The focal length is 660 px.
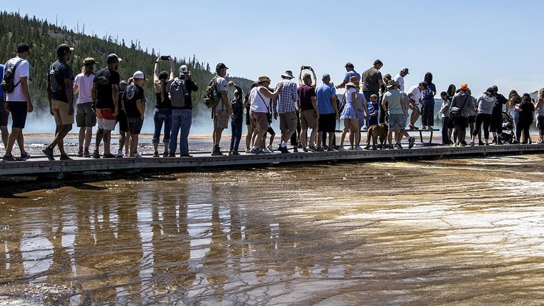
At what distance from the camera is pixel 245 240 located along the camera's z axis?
565 cm

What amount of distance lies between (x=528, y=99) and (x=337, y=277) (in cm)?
1641

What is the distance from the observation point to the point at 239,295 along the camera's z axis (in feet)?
13.0

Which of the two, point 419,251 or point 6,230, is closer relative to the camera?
point 419,251

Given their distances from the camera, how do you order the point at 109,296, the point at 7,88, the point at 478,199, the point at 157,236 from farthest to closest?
the point at 7,88, the point at 478,199, the point at 157,236, the point at 109,296

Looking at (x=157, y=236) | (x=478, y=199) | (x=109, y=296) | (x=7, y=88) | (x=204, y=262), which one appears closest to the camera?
(x=109, y=296)

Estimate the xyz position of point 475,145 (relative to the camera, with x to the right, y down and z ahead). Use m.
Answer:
(5.58, -0.19, 17.83)

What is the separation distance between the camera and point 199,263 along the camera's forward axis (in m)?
4.77

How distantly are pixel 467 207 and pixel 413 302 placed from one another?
3809 millimetres

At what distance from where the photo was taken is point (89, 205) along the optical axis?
310 inches

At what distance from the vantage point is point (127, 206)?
7.69 m

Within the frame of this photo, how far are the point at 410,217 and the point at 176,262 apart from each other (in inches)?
109

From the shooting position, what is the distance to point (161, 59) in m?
13.5

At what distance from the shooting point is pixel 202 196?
28.3ft

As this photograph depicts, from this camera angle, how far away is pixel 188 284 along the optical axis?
4221mm

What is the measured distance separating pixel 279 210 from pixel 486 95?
507 inches

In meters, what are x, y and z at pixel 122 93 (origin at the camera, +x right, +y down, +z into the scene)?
(-2.70, -1.07, 12.05)

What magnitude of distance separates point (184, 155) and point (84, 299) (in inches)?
357

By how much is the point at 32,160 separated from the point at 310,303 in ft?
26.4

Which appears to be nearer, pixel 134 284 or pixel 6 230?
pixel 134 284

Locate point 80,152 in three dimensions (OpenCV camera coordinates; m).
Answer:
(-3.58, -0.01, 12.50)

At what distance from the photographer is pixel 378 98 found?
1618 cm

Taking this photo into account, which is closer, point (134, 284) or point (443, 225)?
point (134, 284)
